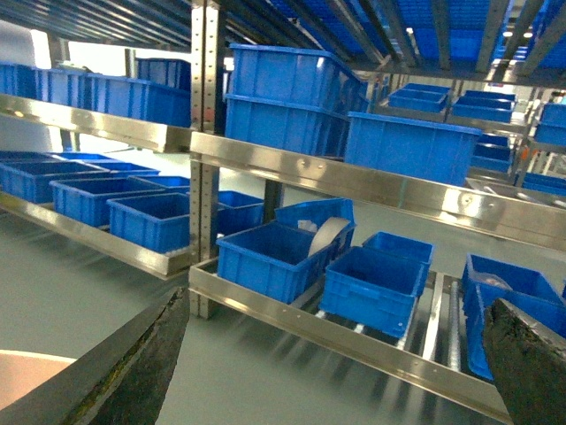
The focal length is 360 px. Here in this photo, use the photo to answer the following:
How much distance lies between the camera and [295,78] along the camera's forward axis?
3.570 feet

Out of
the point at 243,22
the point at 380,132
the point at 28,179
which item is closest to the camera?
the point at 380,132

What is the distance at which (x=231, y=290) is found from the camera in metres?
1.416

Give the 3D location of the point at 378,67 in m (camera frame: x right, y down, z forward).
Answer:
(0.438, -0.752, 1.746)

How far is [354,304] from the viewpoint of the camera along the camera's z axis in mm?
1240

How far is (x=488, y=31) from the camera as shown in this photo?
1065mm

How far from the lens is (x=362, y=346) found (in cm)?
116.3

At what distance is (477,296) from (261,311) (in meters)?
0.810

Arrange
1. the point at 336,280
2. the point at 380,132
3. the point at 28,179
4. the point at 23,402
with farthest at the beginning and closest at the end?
the point at 28,179 > the point at 336,280 > the point at 380,132 > the point at 23,402

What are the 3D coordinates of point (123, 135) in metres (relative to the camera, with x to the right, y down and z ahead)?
(-0.688, -0.348, 1.463)

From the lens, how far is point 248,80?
3.881 ft

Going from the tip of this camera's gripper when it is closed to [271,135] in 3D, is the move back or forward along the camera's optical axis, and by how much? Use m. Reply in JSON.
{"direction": "forward", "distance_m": 1.084}

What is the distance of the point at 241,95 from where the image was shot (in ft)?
3.956

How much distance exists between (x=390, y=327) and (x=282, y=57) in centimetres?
94.6

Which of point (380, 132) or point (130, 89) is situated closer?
point (380, 132)

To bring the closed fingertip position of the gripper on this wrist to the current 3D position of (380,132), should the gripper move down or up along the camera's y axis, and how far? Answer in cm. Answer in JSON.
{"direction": "up", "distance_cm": 25.7}

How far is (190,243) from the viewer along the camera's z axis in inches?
64.17

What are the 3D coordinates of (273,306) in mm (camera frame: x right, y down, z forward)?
(-58, 324, 1322)

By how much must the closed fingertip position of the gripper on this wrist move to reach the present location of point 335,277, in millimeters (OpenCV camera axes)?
(152, 179, 1136)

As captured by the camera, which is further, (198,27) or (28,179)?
(28,179)

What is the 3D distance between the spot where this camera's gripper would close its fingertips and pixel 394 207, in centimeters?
87.1

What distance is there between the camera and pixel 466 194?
34.19 inches

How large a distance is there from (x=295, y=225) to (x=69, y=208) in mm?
1213

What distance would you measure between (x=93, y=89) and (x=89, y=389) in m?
1.790

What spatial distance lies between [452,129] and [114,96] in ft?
4.334

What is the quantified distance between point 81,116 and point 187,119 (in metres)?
0.463

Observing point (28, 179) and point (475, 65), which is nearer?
point (475, 65)
